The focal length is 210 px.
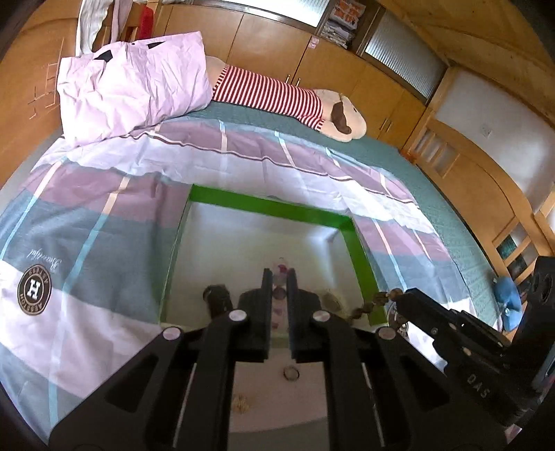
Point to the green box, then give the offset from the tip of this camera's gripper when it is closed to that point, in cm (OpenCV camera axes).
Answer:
(271, 207), offset (-1.0, -5.6, 20.4)

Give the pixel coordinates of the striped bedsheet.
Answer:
(86, 243)

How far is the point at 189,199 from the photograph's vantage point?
279 mm

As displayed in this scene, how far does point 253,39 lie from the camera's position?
798 mm

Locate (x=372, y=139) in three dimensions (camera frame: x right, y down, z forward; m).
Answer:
(0.653, -0.560, 1.293)

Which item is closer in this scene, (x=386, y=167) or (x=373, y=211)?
(x=373, y=211)

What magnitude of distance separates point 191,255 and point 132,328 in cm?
13.9

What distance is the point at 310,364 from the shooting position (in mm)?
235

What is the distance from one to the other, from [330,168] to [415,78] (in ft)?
4.176

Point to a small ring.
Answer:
[291, 374]

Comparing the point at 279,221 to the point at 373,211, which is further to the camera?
the point at 373,211

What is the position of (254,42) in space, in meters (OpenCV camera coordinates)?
(-0.121, -0.920, 0.813)

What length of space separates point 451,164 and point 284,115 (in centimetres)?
116.2

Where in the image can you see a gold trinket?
(240, 404)

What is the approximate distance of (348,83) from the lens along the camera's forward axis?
3.445 feet

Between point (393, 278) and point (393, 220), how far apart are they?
0.210m

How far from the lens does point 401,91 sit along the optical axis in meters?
1.096

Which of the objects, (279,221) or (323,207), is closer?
(279,221)

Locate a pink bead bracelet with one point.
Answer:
[280, 270]

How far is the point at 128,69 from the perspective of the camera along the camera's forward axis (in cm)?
33.9

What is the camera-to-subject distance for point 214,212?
0.329m

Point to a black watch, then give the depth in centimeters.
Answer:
(217, 297), 21.4 centimeters

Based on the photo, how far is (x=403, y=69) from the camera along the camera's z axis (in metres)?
1.011
